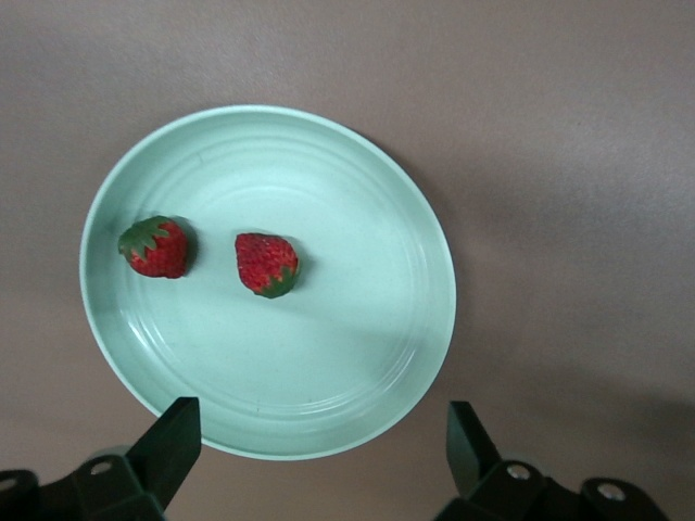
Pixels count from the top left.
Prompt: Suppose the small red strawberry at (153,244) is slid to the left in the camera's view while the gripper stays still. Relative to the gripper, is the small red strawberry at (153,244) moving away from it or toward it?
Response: Away from it

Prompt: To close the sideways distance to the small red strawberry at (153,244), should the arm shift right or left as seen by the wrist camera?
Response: Left

